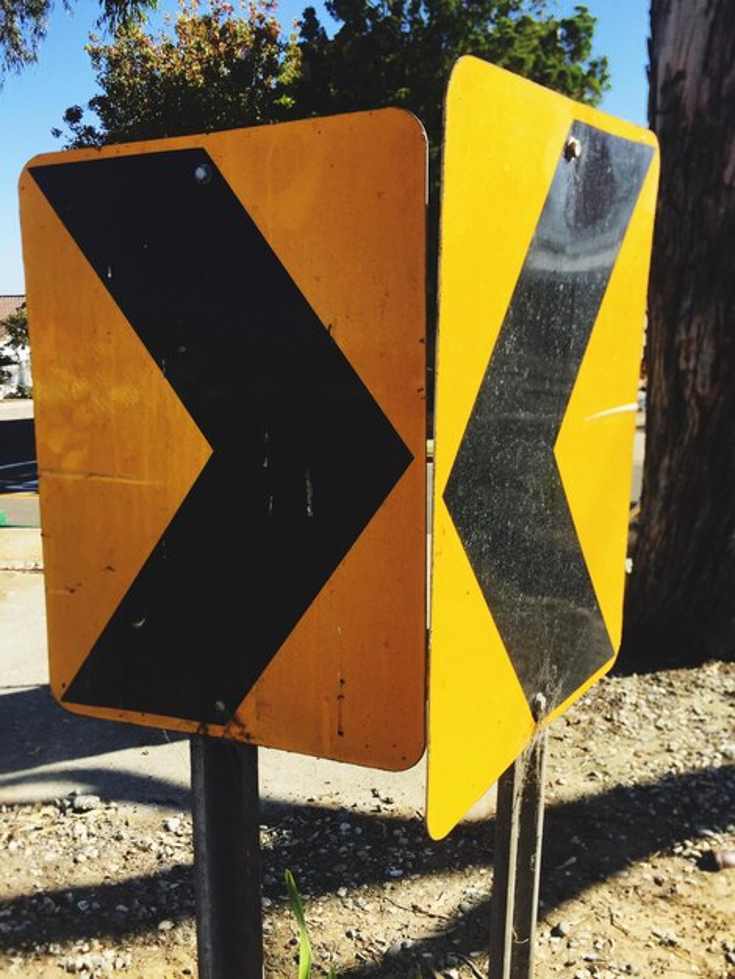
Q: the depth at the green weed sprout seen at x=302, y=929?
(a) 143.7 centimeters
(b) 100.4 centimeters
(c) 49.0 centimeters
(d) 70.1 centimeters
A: a
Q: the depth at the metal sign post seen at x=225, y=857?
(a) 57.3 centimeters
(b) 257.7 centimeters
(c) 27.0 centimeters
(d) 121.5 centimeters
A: d
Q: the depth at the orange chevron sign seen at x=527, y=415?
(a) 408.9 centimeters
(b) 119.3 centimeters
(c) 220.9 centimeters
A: b
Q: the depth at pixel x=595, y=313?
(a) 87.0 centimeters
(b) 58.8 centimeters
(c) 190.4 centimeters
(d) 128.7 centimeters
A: d
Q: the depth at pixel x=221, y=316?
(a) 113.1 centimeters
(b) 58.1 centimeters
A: a
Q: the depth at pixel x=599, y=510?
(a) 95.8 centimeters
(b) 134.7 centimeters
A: b
